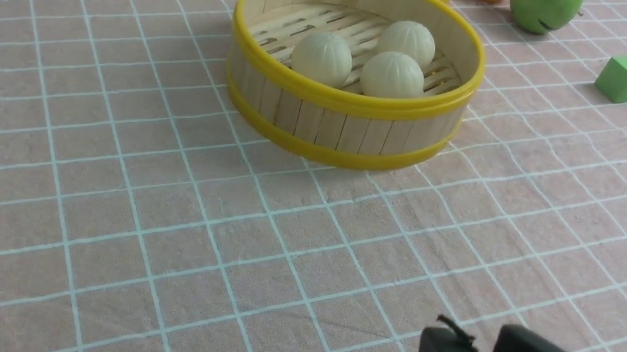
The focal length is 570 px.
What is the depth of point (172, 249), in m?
0.400
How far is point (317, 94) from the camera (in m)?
0.437
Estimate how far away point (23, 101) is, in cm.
47.8
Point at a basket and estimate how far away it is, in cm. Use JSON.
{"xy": [350, 130], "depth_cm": 45.5}
